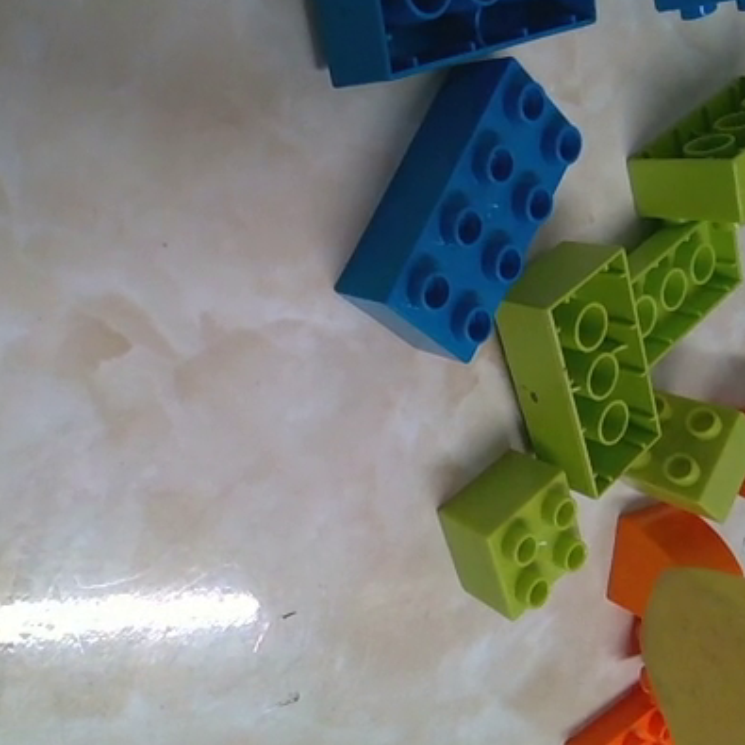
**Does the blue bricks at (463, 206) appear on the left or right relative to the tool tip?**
Right

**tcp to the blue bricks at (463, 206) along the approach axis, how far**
Roughly 9.0 cm

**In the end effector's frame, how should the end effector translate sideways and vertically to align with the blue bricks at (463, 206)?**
Right: 4.1 cm, then up: 2.4 cm

